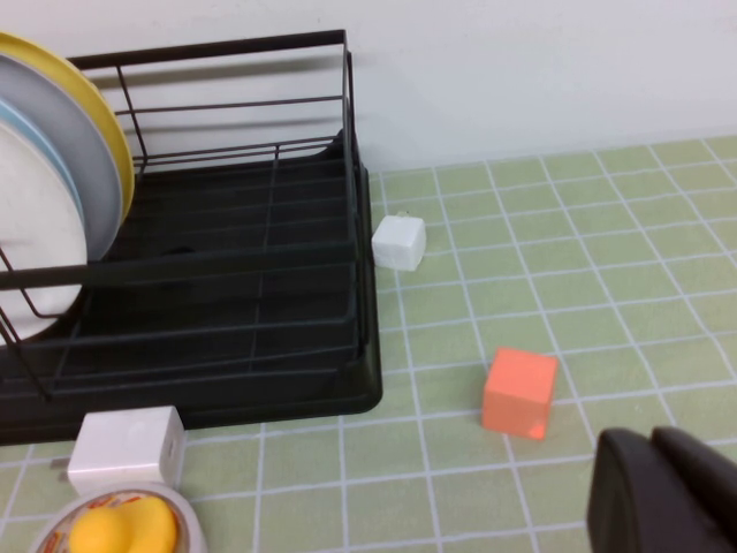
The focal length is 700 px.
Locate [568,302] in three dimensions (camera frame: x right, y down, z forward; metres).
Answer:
(0.151, 0.008, 0.523)

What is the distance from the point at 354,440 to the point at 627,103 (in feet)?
1.421

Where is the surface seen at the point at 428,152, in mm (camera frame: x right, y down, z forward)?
(62, -136, 683)

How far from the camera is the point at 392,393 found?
0.468 meters

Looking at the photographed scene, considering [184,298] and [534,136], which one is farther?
[534,136]

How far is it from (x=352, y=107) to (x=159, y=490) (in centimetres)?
37.3

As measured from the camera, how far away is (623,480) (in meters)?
0.099

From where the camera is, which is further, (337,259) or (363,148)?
(363,148)

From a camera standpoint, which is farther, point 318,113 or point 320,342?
point 318,113

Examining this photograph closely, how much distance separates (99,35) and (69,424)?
33.9 cm

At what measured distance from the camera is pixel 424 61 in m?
0.622

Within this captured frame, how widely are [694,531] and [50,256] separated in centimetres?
46.8

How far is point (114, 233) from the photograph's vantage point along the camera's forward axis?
1.695 ft

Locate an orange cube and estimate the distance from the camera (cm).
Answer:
(518, 393), 41.3 cm

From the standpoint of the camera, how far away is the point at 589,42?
2.038 ft

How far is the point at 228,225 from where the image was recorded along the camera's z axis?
1.975 feet

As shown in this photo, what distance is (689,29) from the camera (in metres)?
0.620

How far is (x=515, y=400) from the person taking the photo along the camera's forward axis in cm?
41.5
